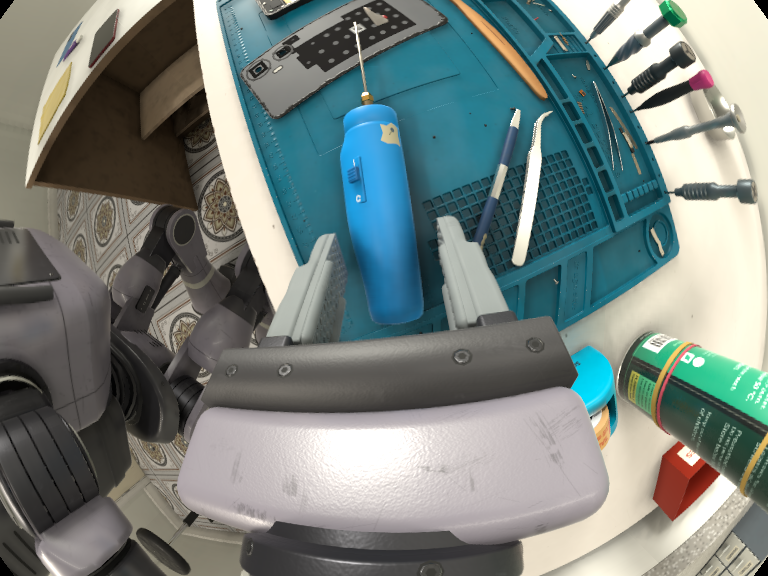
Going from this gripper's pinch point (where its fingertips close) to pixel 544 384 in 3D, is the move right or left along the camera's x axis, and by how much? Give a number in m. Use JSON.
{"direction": "right", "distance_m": 0.031}

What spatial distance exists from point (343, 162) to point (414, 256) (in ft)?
0.21

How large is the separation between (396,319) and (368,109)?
115 millimetres

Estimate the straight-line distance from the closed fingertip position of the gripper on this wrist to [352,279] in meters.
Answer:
0.04

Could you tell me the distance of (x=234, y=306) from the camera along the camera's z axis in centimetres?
49.8

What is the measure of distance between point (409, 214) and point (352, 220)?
0.03 m

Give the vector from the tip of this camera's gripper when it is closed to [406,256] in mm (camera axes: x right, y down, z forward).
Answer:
(8, 6, -9)

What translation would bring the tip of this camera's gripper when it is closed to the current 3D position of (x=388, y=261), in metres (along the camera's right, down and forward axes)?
(-0.001, 0.009, -0.011)

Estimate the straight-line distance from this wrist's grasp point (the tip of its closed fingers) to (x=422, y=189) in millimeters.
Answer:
46

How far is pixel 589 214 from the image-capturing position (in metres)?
0.16

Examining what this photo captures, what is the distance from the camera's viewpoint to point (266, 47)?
0.16 metres

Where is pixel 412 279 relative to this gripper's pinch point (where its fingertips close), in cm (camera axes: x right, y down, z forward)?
(1.2, 1.8, -0.7)

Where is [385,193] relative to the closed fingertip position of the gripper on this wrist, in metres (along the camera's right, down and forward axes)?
(-0.002, -0.026, -0.014)

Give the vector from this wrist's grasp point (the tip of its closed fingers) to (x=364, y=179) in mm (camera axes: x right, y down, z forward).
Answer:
(-13, -34, -14)

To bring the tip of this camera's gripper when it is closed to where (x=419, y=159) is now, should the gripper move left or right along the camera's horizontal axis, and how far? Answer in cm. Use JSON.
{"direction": "right", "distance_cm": 1.9}

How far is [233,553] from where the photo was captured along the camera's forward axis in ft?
3.21

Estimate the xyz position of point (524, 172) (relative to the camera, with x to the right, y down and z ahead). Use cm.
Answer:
(9.3, -7.6, 16.0)

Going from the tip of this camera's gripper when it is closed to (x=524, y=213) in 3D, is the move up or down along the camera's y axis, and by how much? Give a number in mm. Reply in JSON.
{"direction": "up", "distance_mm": 25}

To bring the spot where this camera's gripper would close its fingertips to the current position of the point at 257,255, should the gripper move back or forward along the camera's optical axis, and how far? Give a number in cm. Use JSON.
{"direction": "forward", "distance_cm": 2.9}

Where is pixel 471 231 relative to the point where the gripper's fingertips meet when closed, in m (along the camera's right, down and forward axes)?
(0.051, -0.013, 0.016)
